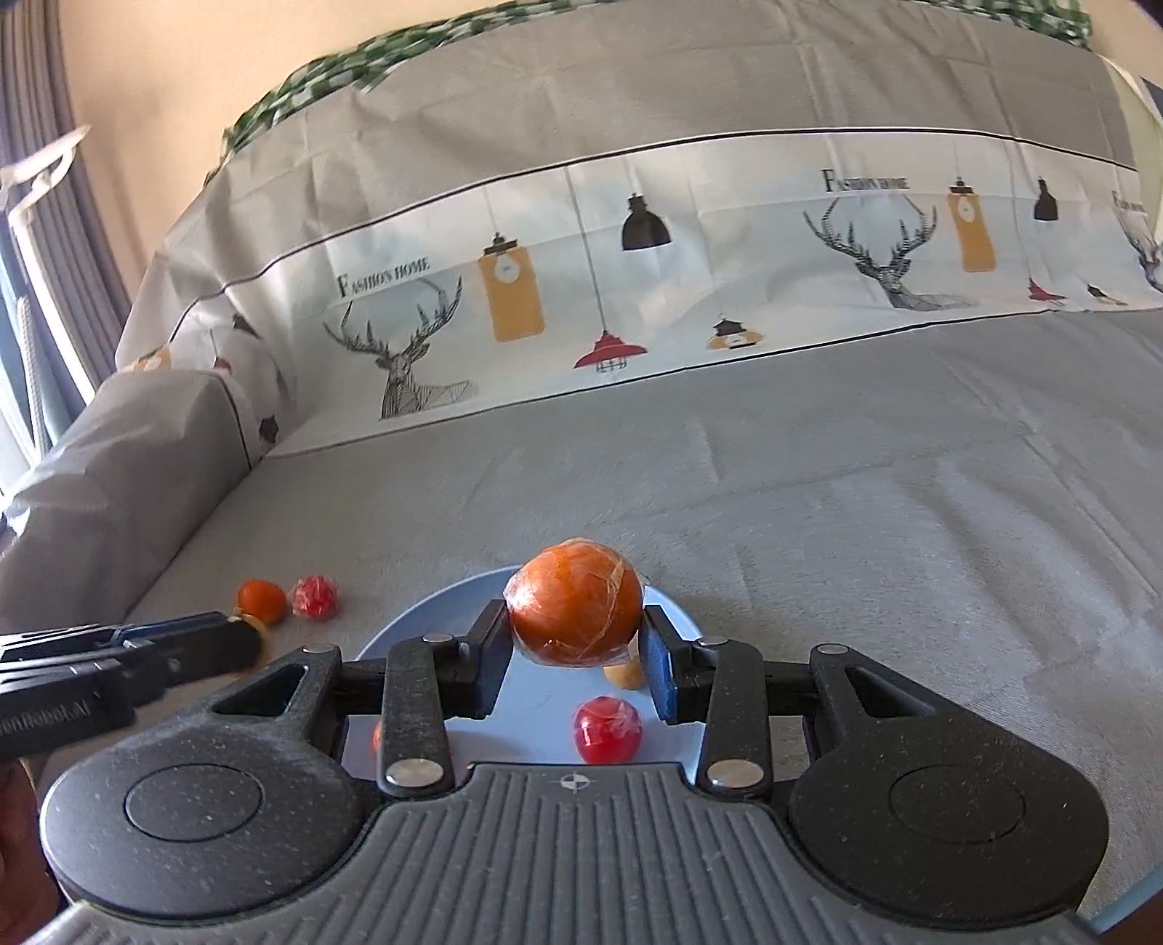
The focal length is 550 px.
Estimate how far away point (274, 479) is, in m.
0.539
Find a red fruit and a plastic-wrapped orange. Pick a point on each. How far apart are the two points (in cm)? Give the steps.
Red fruit: pixel (608, 726), depth ≈ 21.3 cm
Plastic-wrapped orange: pixel (575, 602), depth ≈ 13.2 cm
Gap in the image plane ≈ 7.3 cm
Depth gap = 21.3 - 13.2 = 8.1 cm
Total distance = √(gap in the image plane² + depth gap²) = √(7.3² + 8.1²) = 10.9 cm
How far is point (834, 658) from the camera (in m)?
0.087
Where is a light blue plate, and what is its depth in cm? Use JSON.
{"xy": [530, 723], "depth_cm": 25.2}
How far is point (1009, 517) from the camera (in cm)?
26.6
